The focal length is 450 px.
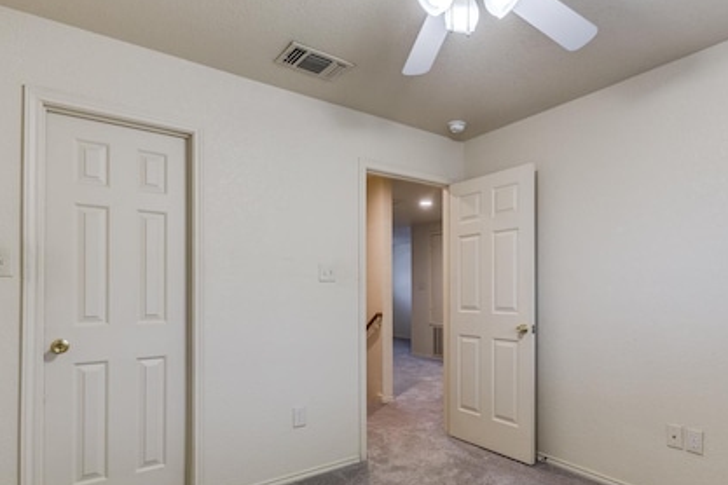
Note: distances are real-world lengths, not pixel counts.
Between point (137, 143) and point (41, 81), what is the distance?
403mm

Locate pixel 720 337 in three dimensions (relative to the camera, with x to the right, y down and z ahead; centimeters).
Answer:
(170, 45, 187)

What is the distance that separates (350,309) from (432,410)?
170 cm

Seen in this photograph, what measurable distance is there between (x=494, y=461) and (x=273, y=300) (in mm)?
1722

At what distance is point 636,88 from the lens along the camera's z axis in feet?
7.72

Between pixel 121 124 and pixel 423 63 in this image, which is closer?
pixel 423 63

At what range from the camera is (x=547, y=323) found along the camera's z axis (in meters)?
2.73

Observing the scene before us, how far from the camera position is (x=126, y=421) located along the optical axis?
2306 mm

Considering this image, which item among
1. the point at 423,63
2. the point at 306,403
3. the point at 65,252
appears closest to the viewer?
the point at 423,63

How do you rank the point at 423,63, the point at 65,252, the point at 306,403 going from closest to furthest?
1. the point at 423,63
2. the point at 65,252
3. the point at 306,403

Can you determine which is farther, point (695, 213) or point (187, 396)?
point (187, 396)

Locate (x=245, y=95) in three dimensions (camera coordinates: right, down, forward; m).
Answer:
(-0.61, -0.79, 2.69)

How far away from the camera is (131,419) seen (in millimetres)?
2320

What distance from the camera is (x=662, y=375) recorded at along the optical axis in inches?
81.5

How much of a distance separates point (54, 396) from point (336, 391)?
4.46 ft

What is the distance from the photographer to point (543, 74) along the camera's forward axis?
2402 mm

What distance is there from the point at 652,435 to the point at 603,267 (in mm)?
953

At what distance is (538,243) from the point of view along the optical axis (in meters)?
2.85

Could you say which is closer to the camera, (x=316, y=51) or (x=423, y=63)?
(x=423, y=63)

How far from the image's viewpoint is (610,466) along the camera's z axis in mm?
2257

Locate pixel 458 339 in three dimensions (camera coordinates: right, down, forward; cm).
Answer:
(72, 73, 320)

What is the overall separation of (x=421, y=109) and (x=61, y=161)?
74.5 inches

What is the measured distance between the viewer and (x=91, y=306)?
2.29 metres
